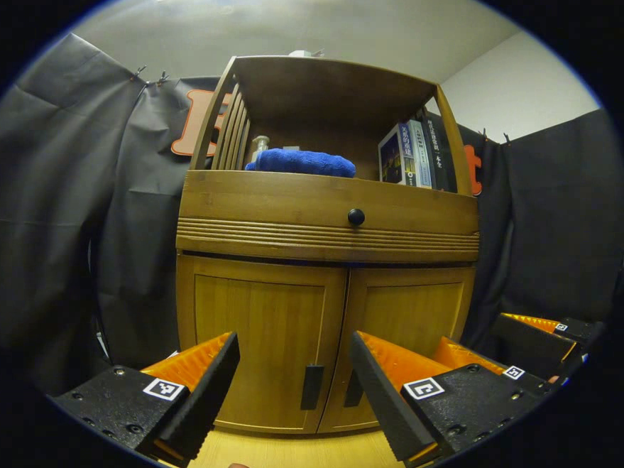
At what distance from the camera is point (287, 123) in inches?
29.11

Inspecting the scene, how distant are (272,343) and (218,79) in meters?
1.093

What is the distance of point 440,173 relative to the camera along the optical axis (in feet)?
1.459

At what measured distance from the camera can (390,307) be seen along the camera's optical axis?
344 mm

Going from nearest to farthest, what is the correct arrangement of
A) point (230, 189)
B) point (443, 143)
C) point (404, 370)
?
point (404, 370)
point (230, 189)
point (443, 143)

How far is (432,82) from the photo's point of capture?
17.19 inches

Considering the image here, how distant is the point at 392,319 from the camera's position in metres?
0.345

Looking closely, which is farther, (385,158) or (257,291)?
(385,158)

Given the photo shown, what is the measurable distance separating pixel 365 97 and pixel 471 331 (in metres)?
0.937

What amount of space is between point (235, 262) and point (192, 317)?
0.135 m

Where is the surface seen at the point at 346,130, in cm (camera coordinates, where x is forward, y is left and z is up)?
(74.8, -13.0, 42.8)

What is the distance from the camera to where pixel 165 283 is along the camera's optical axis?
582mm

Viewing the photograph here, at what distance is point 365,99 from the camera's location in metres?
0.578

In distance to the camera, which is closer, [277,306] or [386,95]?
[277,306]

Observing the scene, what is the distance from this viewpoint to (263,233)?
0.322 meters

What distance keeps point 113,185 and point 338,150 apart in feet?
2.508

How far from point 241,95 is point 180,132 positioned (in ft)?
0.913

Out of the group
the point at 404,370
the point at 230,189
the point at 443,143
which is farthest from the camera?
the point at 443,143

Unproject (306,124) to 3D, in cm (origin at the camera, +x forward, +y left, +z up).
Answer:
(74.2, 1.5, 45.2)

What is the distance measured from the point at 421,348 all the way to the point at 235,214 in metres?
0.434

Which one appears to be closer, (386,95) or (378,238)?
(378,238)

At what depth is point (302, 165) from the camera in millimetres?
375

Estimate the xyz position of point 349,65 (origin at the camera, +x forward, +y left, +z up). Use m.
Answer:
(0.442, -0.111, 0.505)
